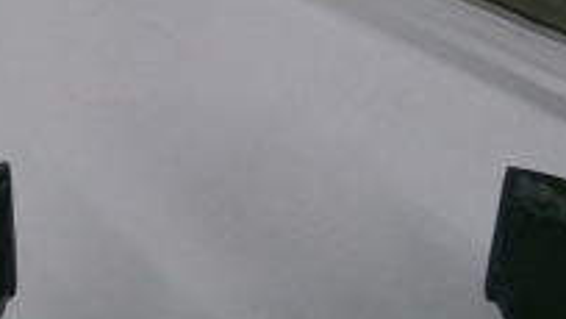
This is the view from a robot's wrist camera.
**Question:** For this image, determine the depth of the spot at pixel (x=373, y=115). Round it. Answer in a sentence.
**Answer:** The distance between the lens and the spot at pixel (x=373, y=115) is 18 centimeters.

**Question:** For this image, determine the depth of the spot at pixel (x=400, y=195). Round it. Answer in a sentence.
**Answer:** In camera coordinates, the spot at pixel (x=400, y=195) has a depth of 16 centimeters.

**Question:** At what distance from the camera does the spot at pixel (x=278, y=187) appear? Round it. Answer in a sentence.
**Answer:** The camera sees the spot at pixel (x=278, y=187) at a depth of 16 centimeters.

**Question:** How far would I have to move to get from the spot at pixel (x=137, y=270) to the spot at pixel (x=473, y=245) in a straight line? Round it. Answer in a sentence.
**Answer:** The distance of the spot at pixel (x=137, y=270) from the spot at pixel (x=473, y=245) is about 8 centimeters.

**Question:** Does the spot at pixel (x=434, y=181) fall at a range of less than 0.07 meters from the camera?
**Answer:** no

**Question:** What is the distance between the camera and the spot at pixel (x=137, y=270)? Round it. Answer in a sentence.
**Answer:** The range from the camera to the spot at pixel (x=137, y=270) is 14 centimeters.

